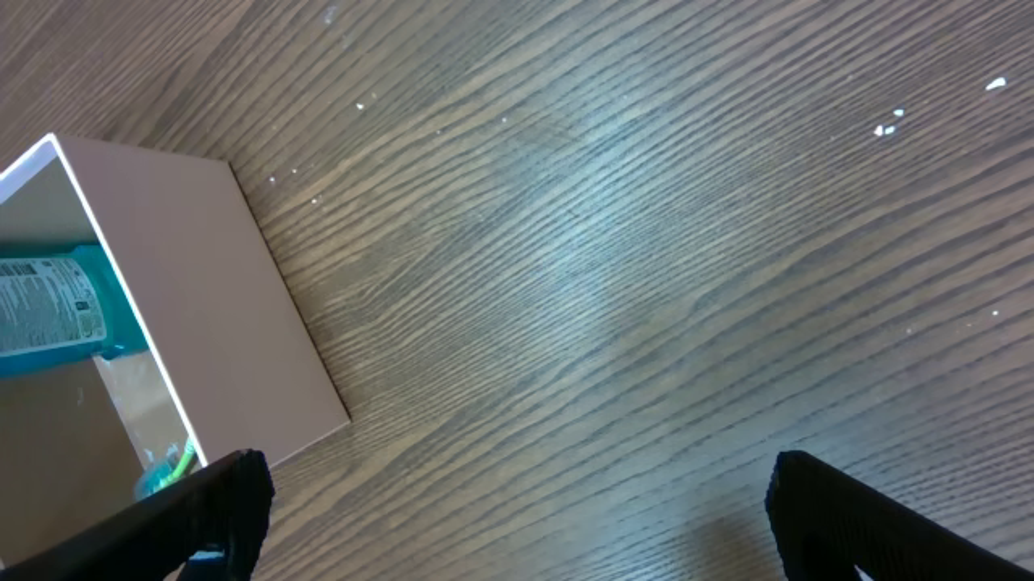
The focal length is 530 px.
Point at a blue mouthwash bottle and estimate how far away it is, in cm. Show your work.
Position in the image: (67, 313)
Edge pixels: (56, 256), (73, 361)
Apparent size = √((73 - 56)² + (361 - 256)²) = 106 px
Actual size ≈ 6.5 cm
Distance from the camera = focal length × actual size / apparent size = 530 × 6.5 / 106 = 32.5 cm
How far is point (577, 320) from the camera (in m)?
0.280
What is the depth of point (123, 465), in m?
0.372
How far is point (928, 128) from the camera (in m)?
0.227
